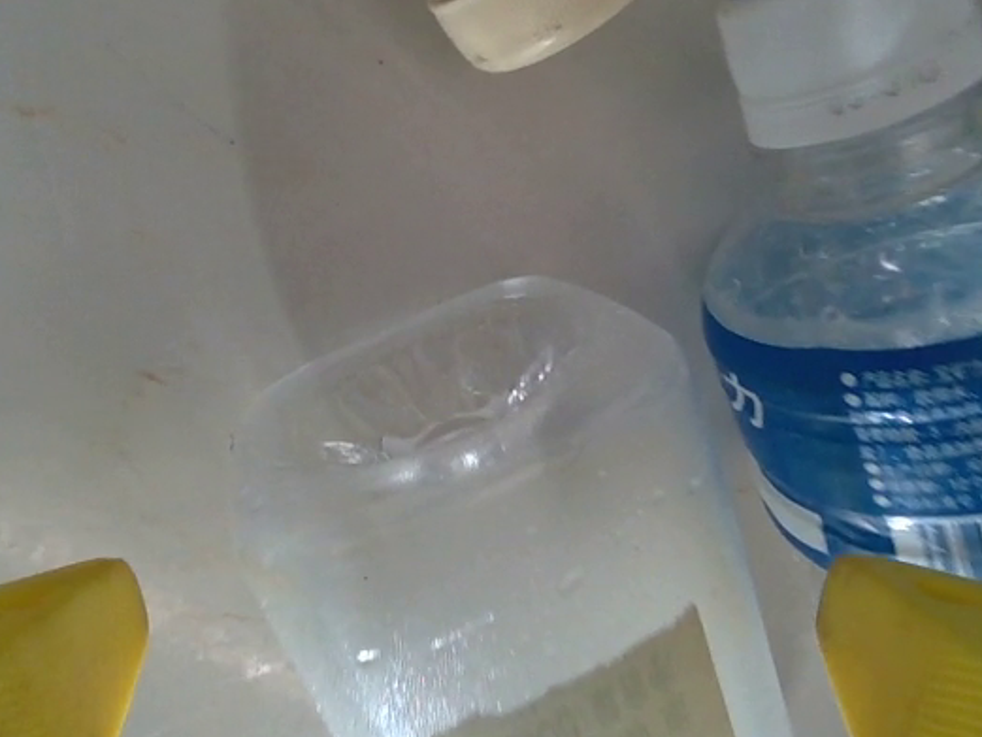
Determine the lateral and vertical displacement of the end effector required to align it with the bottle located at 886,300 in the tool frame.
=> Move 5.1 centimeters to the right and 3.4 centimeters up.
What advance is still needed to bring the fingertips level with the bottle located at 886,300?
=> 1.5 centimeters or so.
